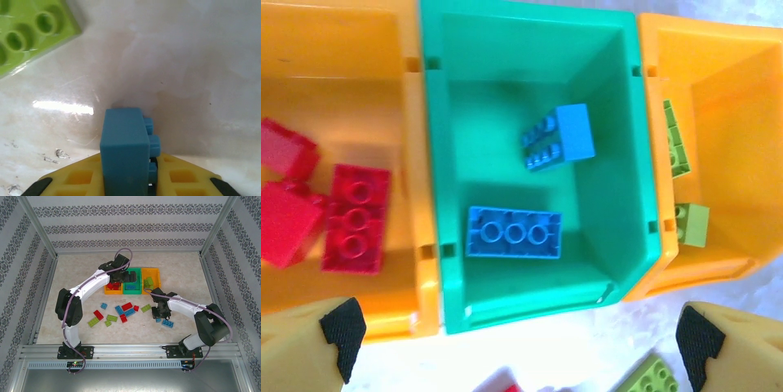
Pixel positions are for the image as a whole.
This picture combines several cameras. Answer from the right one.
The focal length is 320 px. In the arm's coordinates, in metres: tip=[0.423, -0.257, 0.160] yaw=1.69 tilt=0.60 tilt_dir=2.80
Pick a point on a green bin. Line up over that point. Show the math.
Green bin: at (436, 163)
Where the gripper would land: (462, 262)
Offset right in the image ~ -0.022 m
Offset up in the image ~ 0.054 m
Image right, in the arm's axes = (cos(yaw), sin(yaw)) = (cos(1.69), sin(1.69)) = (-0.119, 0.993)
Image up, in the arm's axes = (-sin(yaw), cos(yaw)) = (-0.993, -0.119)
Move = offset right * image right + offset up * image up = -0.022 * (-0.119, 0.993) + 0.054 * (-0.993, -0.119) = (-0.051, -0.028) m
New position = tip + move = (0.423, -0.257) + (-0.051, -0.028) = (0.372, -0.285) m
Distance to move = sqrt((-0.051)**2 + (-0.028)**2) = 0.058 m
Lined up to begin with (within 0.02 m)? 0.058 >= 0.02, so no
